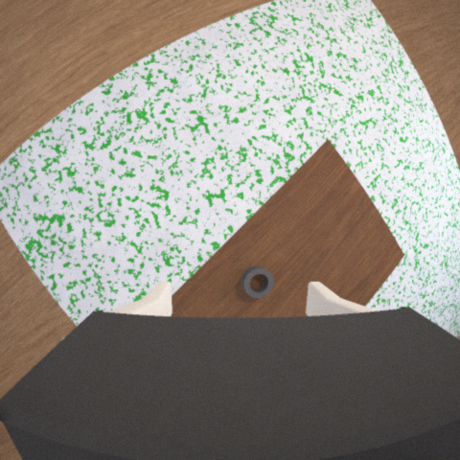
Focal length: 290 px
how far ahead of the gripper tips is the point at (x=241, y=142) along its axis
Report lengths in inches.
about 12.3in

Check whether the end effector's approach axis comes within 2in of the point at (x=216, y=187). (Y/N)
N

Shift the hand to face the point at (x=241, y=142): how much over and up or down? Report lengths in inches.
right: 0.8in; up: 5.7in

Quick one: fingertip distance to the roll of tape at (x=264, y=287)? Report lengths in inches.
about 12.7in

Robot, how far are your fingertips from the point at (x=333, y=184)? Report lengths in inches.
about 15.7in

